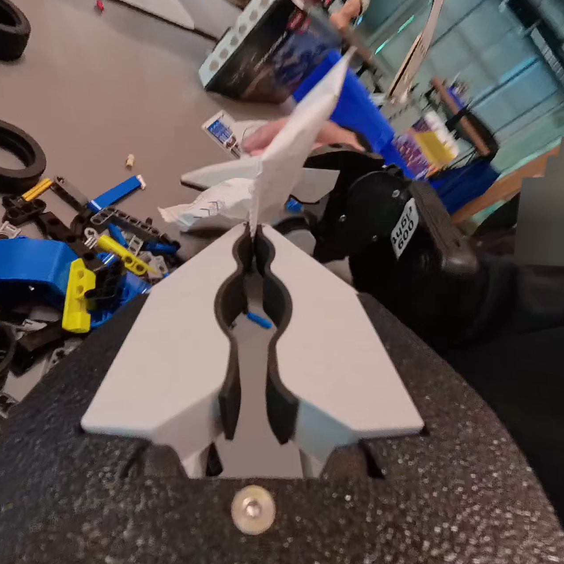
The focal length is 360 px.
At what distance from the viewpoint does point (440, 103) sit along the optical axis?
2996mm

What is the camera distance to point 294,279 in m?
0.104

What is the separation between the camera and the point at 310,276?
0.346ft

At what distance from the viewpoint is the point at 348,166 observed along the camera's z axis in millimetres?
238

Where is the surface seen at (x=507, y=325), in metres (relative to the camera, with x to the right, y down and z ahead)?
(0.233, 0.044, 0.392)

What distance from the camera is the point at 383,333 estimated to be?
0.088 m

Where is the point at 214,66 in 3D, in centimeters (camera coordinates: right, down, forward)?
(-8.3, -26.4, 41.6)

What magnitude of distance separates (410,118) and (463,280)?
475.7 centimetres

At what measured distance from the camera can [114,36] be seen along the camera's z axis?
0.341 meters

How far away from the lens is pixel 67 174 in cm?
22.1

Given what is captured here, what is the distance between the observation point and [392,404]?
72mm

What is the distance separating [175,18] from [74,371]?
1.866 ft

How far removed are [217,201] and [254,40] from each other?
0.319 meters

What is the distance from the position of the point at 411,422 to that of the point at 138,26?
49.2 cm

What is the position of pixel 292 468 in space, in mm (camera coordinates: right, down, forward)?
(6, 126, 249)

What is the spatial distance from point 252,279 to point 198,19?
1.614 feet

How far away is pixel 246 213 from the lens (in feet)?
0.610
